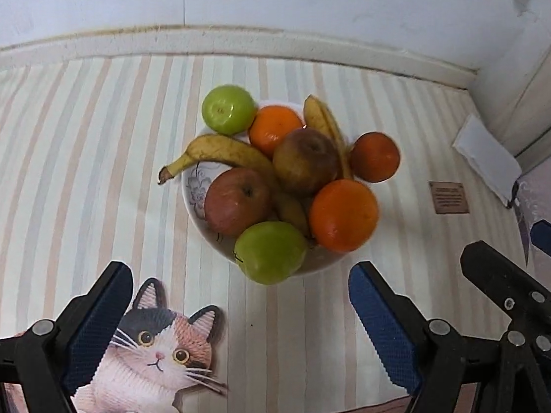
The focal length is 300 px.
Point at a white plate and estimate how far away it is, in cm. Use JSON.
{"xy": [196, 180], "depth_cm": 31.3}
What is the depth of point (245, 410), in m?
0.231
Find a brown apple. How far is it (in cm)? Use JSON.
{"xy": [238, 202], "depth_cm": 25.4}
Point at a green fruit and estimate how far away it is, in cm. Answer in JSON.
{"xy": [271, 249], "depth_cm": 23.0}
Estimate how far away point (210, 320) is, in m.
0.271
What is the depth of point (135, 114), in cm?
36.8
